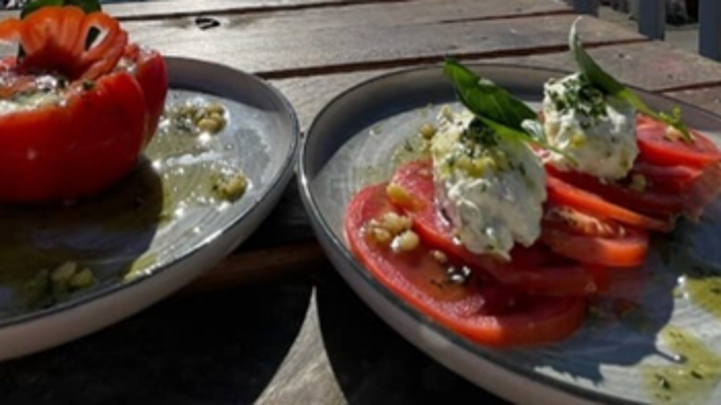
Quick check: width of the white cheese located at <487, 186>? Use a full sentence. The white cheese located at <487, 186> measures 39 millimetres across.
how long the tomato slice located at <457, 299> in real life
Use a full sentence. The span of the tomato slice located at <457, 299> along its longest direction is 81 millimetres.
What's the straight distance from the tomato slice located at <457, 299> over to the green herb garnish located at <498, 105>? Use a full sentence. The tomato slice located at <457, 299> and the green herb garnish located at <498, 105> sit about 73 millimetres from each other.
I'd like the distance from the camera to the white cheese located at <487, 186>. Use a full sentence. Relative to the camera, the white cheese located at <487, 186> sits at a depth of 374 millimetres.
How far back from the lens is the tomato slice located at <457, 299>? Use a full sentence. In camera coordinates, the tomato slice located at <457, 299> has a depth of 360 millimetres.
